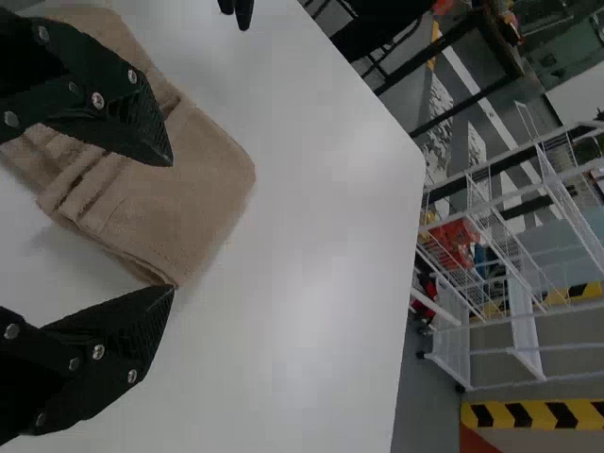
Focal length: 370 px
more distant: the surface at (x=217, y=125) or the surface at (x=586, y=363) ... the surface at (x=586, y=363)
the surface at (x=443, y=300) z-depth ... 2.0 m
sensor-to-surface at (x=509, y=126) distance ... 5.7 m
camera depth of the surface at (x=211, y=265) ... 0.4 m
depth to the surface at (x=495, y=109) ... 5.5 m
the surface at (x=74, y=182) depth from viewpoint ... 0.3 m
